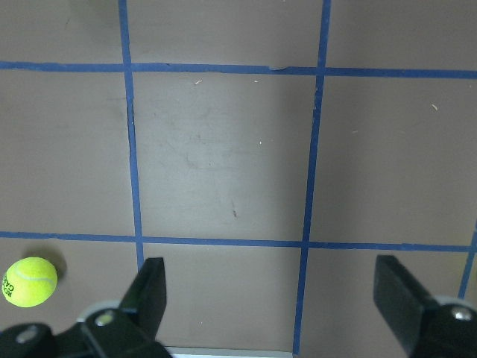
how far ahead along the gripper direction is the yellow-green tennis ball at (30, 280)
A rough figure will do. 0.27 meters.
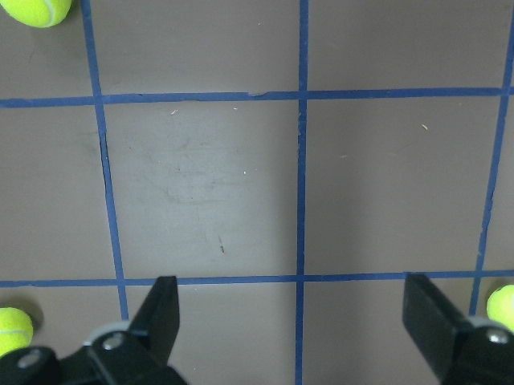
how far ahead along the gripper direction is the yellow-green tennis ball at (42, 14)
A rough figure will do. 0.25 meters.
